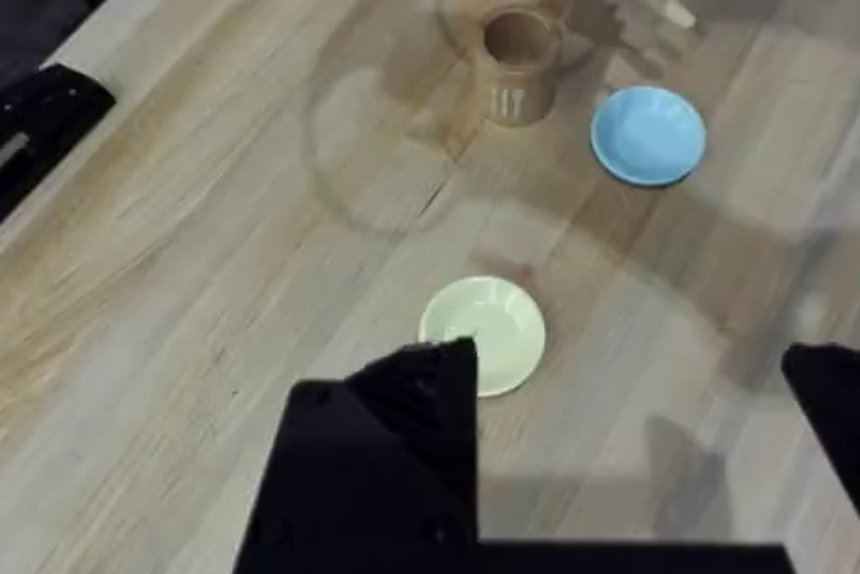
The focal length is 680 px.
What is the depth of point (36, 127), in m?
0.46
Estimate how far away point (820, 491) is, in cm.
40.1
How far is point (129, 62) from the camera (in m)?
0.51
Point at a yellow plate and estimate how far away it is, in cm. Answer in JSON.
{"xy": [482, 311], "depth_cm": 43.7}
